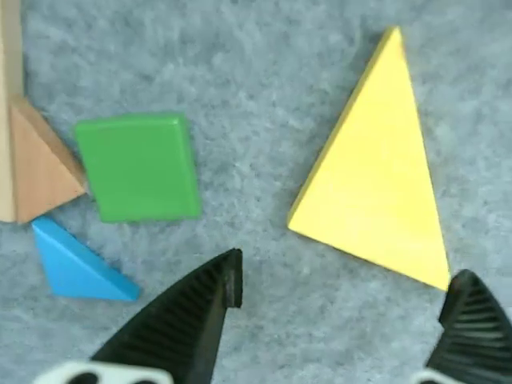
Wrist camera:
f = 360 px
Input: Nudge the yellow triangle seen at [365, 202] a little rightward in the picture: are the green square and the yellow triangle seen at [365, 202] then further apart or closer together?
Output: Further apart.
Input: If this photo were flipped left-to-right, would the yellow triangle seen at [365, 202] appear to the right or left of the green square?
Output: Left.
